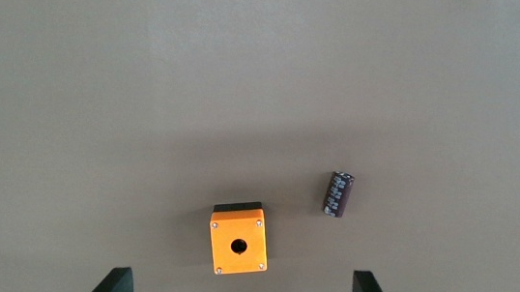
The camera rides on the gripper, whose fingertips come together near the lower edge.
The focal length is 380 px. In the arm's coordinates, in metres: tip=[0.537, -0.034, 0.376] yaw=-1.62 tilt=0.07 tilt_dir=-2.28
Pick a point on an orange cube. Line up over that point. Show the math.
Orange cube: pixel (239, 241)
Where the gripper would land: (245, 143)
Error right in the picture: about -0.013 m
Error up in the picture: about -0.134 m
Picture right, in the arm's axes = (cos(yaw), sin(yaw)) = (cos(-1.62), sin(-1.62)) = (-0.049, -0.999)
Picture up, in the arm's axes = (-sin(yaw), cos(yaw)) = (0.999, -0.049)
Move = error right * picture right + error up * picture up = -0.013 * (-0.049, -0.999) + (-0.134) * (0.999, -0.049) = (-0.133, 0.020) m
Goal = tip + move = (0.537, -0.034) + (-0.133, 0.020) = (0.404, -0.014) m
Length of the move = sqrt((-0.133)^2 + 0.020^2) = 0.134 m
Lined up before moving (within 0.02 m)? 0.134 >= 0.02, so no
